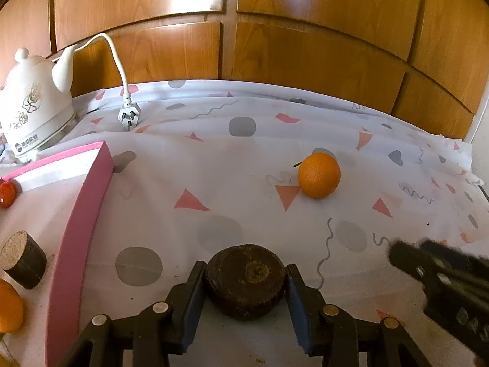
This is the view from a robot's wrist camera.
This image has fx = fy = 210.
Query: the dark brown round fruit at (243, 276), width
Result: 3.9 cm
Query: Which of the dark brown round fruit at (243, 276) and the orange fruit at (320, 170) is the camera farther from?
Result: the orange fruit
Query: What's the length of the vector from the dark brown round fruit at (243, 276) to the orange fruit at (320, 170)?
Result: 10.6 cm
